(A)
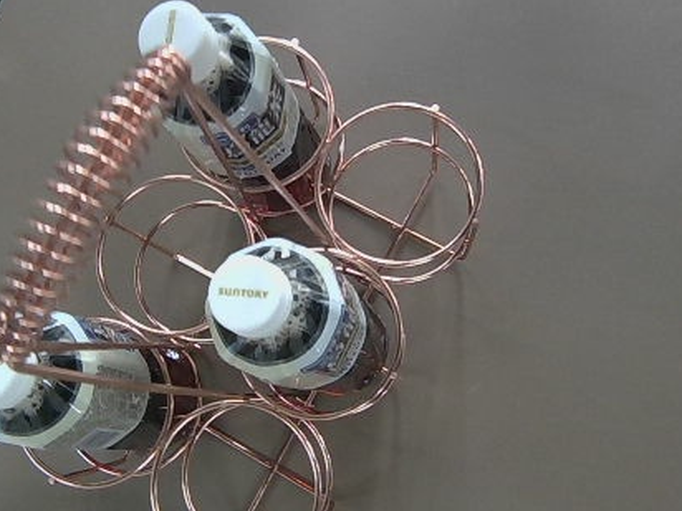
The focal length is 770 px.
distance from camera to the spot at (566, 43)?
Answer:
52.0 cm
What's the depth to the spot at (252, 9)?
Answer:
54.7 cm
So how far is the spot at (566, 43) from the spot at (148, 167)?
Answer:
29.7 cm
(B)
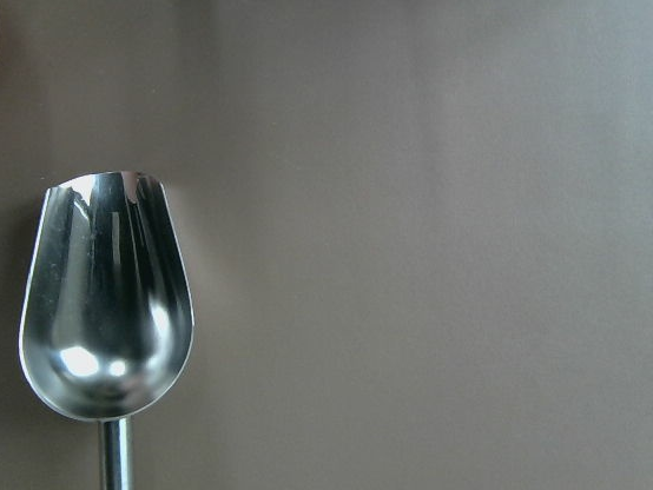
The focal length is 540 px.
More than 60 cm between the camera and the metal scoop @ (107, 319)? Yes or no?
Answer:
No
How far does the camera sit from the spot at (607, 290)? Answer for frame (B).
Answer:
38.0 cm
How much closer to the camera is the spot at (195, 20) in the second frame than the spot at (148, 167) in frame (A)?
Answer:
17.9 cm
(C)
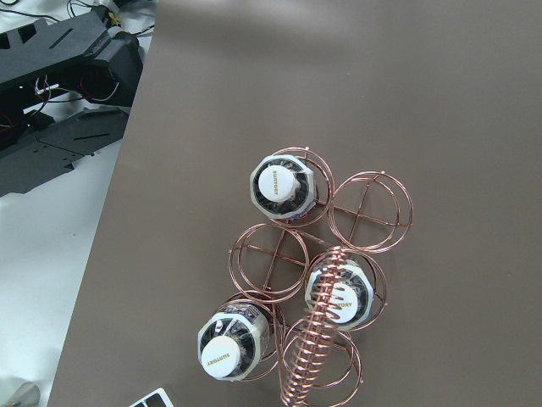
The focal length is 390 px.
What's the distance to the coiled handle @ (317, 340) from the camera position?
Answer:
27.1 cm
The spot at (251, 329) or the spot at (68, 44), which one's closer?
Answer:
The spot at (251, 329)
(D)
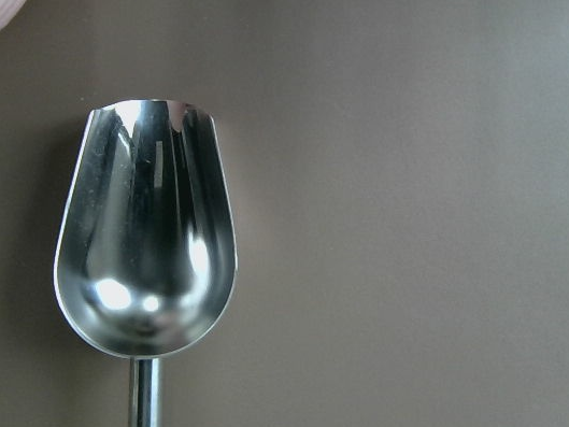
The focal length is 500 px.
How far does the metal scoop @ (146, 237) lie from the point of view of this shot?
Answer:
28.9 cm
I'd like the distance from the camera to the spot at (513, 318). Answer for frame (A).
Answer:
49.1 cm
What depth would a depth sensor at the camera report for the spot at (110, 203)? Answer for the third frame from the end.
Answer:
33.5 cm
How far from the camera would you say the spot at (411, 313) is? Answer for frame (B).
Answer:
36.8 cm
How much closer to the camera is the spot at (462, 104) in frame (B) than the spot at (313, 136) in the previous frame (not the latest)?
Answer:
17.2 cm
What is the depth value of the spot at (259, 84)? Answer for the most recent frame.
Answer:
31.4 cm
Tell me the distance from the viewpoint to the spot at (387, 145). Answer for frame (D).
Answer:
32.4 cm
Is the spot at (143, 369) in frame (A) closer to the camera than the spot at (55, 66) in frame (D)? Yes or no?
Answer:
No
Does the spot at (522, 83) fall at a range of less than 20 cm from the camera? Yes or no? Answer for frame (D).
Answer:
No
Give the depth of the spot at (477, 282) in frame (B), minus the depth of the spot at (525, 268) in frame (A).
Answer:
-12.4 cm
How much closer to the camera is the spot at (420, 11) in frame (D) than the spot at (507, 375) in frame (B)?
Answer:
5.3 cm
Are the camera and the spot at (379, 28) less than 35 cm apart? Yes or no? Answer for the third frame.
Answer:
No
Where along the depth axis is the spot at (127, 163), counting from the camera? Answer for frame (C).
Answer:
55.9 cm
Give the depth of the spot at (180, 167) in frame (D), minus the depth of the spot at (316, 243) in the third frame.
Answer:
-24.1 cm
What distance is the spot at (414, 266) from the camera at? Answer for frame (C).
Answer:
52.3 cm
